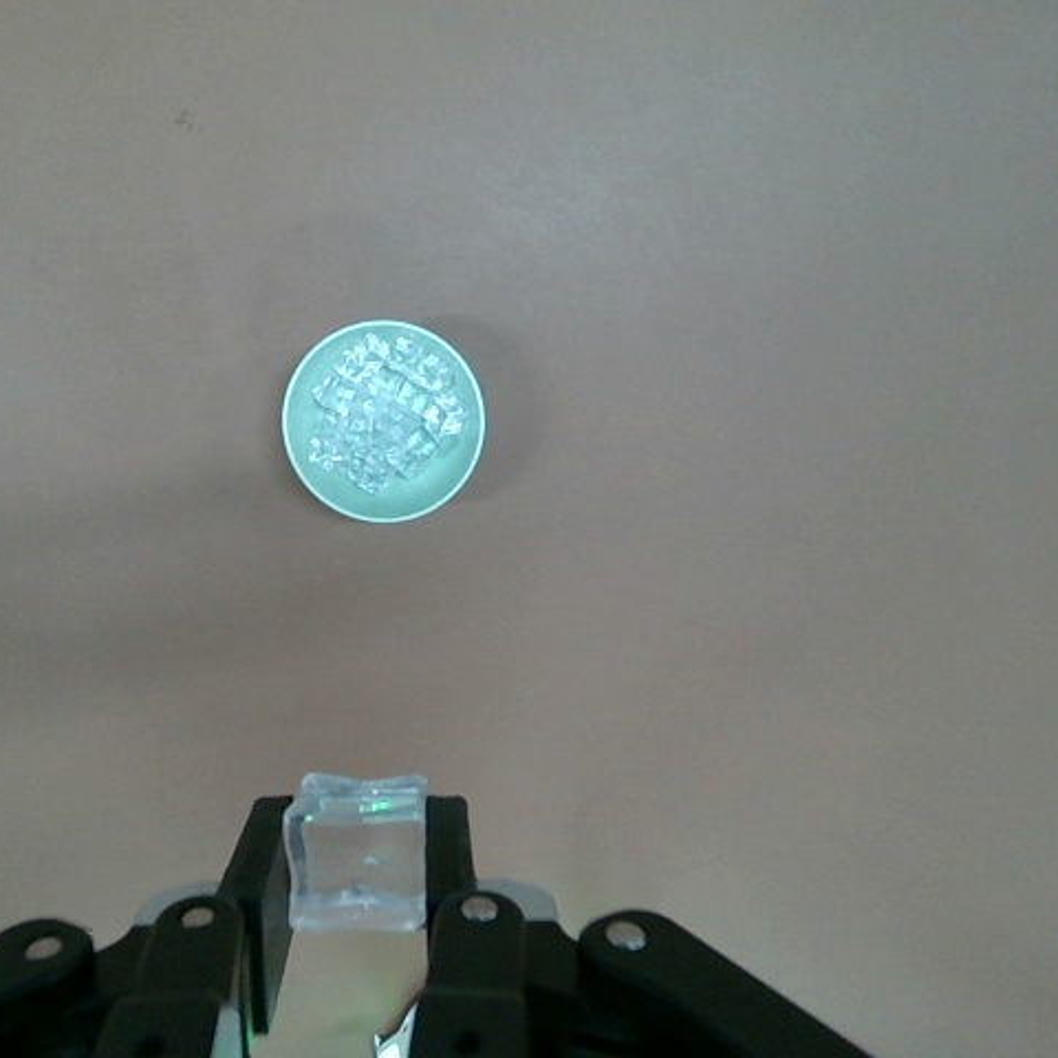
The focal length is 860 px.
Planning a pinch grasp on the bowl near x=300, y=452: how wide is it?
About 13.6 cm.
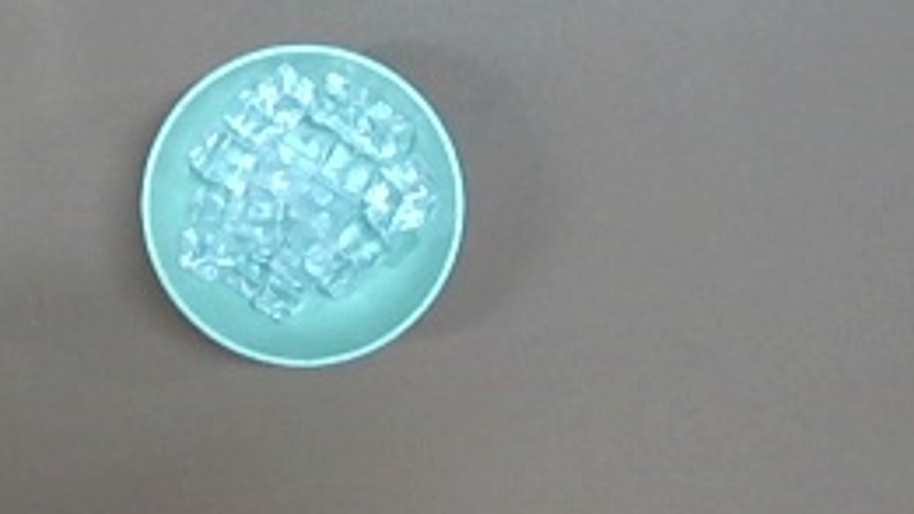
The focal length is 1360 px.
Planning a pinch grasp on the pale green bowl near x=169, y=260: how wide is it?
About 13.5 cm.
